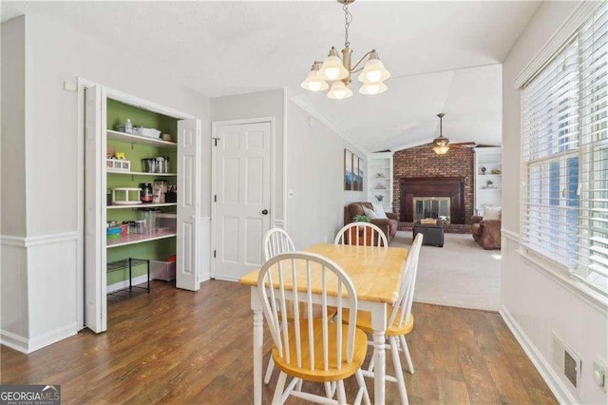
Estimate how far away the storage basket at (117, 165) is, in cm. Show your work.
Opposite edges: (106, 163), (130, 166)
True size ≈ 25.3 cm
Size in the image = √((130 - 106)² + (166 - 163)²) = 24 px
Focal length ≈ 310 px
Distance from the camera = focal length · true size / size in the image = 310 · 25.3 / 24 = 326.8 cm
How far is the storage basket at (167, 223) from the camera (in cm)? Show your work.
Opposite edges: (155, 222), (176, 222)
True size ≈ 28.0 cm
Size in the image = 176 - 155 = 21 px
Distance from the camera = focal length · true size / size in the image = 310 · 28.0 / 21 = 413.3 cm
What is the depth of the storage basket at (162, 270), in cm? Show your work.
Opposite edges: (150, 270), (175, 270)
True size ≈ 31.6 cm
Size in the image = 175 - 150 = 25 px
Distance from the camera = focal length · true size / size in the image = 310 · 31.6 / 25 = 391.8 cm
